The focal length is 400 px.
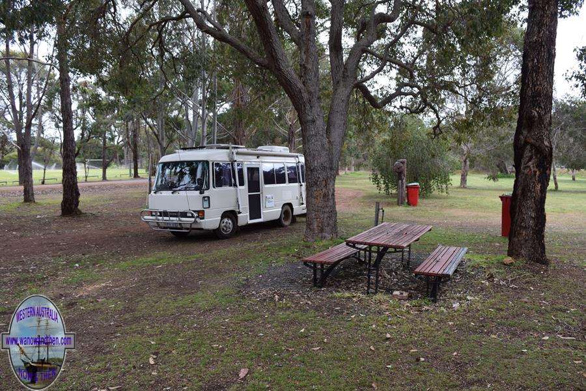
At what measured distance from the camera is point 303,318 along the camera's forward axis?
16.3ft

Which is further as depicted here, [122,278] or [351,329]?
[122,278]

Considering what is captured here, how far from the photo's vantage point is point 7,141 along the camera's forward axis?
4106 cm

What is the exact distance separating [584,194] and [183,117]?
31.6 m

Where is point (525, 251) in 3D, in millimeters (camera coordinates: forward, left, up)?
(6590, -3790, -917)

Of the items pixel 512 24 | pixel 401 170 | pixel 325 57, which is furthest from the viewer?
pixel 325 57

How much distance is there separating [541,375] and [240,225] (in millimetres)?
8760

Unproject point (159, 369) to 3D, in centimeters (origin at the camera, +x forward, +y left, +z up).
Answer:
(386, 128, -166)

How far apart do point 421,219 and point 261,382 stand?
12140 millimetres

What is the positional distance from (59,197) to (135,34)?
17263 millimetres

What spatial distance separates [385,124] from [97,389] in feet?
43.5

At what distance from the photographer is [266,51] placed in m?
8.52

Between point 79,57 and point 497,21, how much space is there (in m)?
11.0

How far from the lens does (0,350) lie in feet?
14.0

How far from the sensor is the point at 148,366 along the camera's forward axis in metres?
3.93

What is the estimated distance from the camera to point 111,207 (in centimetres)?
1966

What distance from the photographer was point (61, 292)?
6.54m

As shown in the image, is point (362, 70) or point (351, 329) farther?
point (362, 70)

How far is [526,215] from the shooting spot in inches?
256

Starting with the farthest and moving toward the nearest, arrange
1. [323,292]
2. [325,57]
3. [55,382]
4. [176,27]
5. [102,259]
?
[325,57] > [176,27] > [102,259] > [323,292] > [55,382]

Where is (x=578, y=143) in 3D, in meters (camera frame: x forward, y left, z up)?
(33.50, -23.63, 4.28)

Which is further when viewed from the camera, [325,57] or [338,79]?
[325,57]

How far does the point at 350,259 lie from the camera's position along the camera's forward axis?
24.9ft
